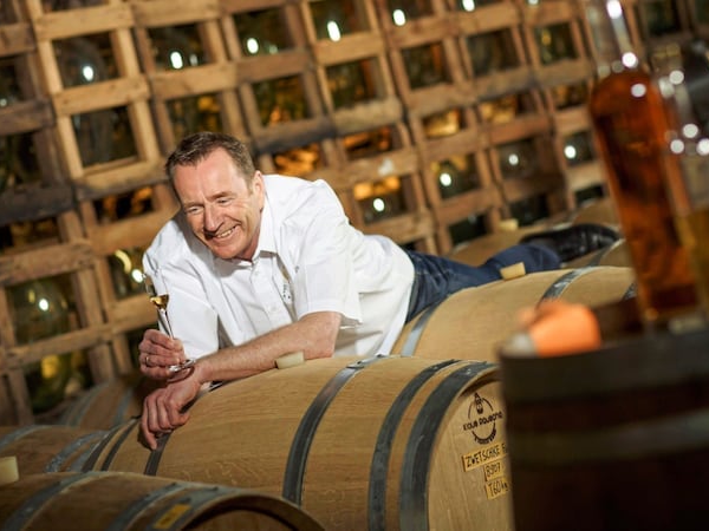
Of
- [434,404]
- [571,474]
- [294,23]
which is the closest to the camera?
[571,474]

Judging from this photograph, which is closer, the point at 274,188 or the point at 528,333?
the point at 528,333

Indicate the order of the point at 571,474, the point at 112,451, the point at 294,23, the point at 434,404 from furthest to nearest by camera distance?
the point at 294,23
the point at 112,451
the point at 434,404
the point at 571,474

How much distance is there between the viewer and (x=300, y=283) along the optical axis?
4.09 metres

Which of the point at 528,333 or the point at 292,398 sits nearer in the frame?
the point at 528,333

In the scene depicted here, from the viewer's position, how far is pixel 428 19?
690 cm

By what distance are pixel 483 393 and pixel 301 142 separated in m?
3.32

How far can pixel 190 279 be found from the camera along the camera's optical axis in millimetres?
4297

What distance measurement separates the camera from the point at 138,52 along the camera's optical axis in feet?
19.5

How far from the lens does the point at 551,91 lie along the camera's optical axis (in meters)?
7.47

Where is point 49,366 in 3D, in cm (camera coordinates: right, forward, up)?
(-141, 576, -47)

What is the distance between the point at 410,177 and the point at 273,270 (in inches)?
101

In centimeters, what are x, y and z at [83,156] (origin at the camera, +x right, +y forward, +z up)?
(-130, 598, 53)

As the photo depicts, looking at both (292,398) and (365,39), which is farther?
(365,39)

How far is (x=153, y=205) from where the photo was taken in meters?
6.01

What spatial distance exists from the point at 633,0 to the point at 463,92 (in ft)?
5.64

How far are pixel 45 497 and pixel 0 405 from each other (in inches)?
109

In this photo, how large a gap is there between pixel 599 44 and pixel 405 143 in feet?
15.7

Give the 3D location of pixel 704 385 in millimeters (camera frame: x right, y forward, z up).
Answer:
(430, 1504, -147)

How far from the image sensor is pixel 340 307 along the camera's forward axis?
4.00 metres

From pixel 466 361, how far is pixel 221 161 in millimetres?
1280

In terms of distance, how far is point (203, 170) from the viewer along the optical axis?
161 inches

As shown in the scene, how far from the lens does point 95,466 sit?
3.75 m
